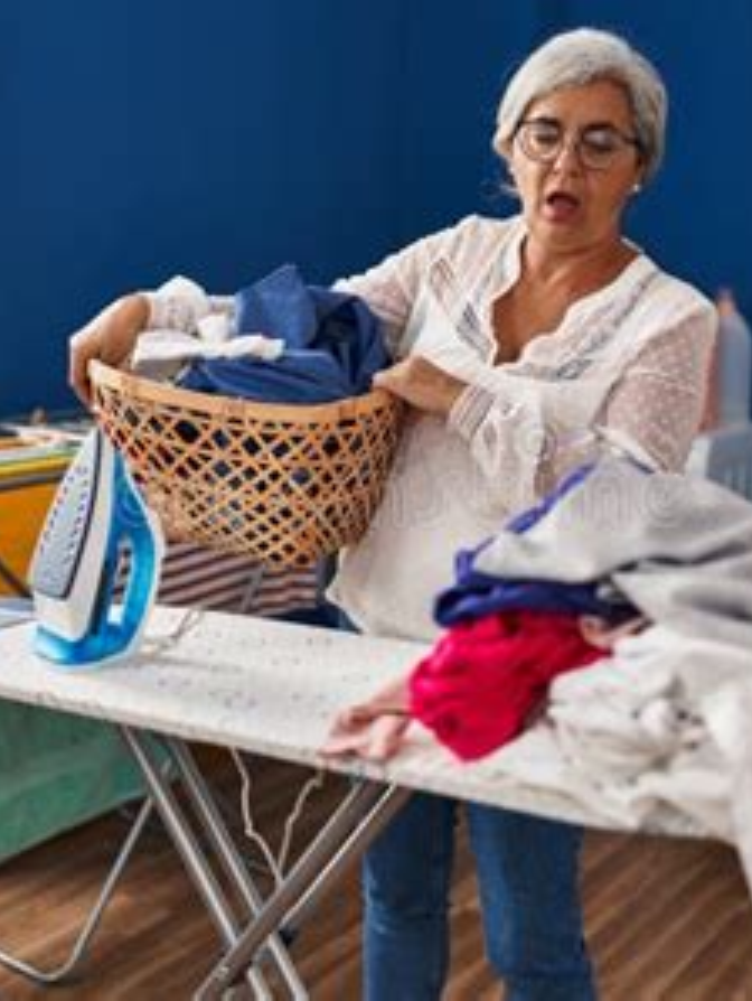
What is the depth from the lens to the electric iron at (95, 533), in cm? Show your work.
Edge pixels: (111, 441), (40, 656)
Real size across the view ≈ 21.4 cm
Apparent size = sqrt((111 - 40)^2 + (656 - 441)^2) = 226 px
Focal length ≈ 1520 px
Depth = focal length * real size / apparent size = 1520 * 21.4 / 226 = 143.9 cm
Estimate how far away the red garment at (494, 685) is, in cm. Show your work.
Edge pixels: (436, 740), (573, 616)
Real size across the view ≈ 14.5 cm
Apparent size = sqrt((573 - 436)^2 + (740 - 616)^2) = 185 px
Depth = focal length * real size / apparent size = 1520 * 14.5 / 185 = 119.1 cm
